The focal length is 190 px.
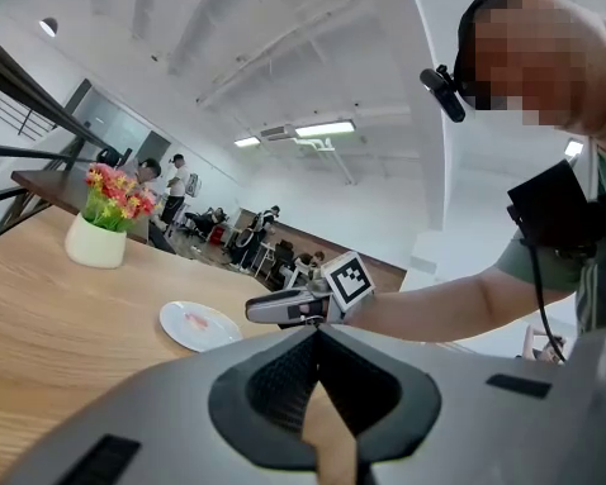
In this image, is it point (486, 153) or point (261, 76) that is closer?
point (486, 153)

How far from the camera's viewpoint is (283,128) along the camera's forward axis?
322.9 cm

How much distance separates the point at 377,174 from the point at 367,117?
4.331 feet

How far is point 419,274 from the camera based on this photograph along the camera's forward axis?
8.578 feet

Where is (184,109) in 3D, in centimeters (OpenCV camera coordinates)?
(-353.7, -381.9, 435.3)

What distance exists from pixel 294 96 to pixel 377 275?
141.32 inches

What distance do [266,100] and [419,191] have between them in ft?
11.686

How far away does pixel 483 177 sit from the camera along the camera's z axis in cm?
211.4

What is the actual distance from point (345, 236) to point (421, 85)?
2962 millimetres

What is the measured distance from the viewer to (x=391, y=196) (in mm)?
3306

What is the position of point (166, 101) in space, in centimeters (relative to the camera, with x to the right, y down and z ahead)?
(-394.3, -389.6, 396.5)

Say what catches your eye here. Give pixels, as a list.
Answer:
- flower pot [98,239]

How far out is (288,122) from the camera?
375.7cm

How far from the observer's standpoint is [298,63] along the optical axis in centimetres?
222.4

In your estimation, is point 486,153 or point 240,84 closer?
point 486,153

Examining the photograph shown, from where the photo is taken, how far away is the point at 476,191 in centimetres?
233.1

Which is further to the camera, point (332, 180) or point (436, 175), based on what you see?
point (332, 180)

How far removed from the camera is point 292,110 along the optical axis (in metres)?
3.353
